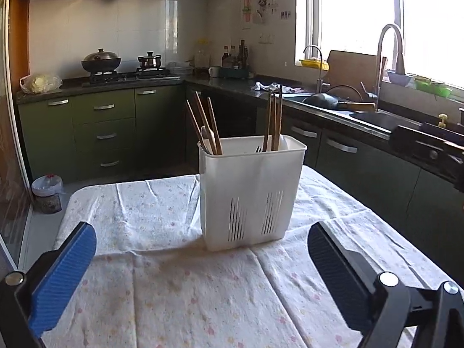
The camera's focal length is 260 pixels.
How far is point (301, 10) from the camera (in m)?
1.476
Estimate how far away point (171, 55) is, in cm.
234.0
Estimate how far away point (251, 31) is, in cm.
191.7
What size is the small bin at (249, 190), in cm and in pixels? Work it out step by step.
True size ≈ 16.2 cm
Edge pixels: (251, 136), (255, 243)
Apparent size = √((255 - 251)² + (243 - 136)²) = 107 px
